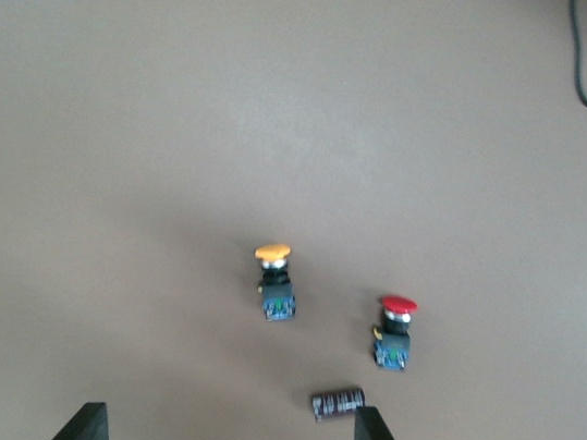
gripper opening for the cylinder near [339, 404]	2.9cm
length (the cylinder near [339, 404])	6.1cm
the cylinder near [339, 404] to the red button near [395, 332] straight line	10.8cm
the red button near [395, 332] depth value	47.4cm
